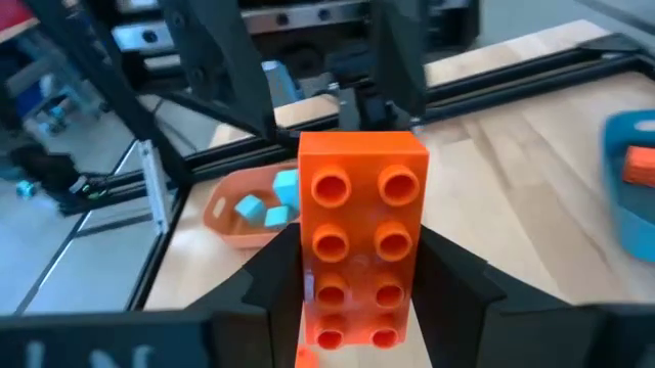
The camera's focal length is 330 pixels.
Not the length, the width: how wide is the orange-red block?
0.031m

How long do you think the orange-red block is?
0.063m

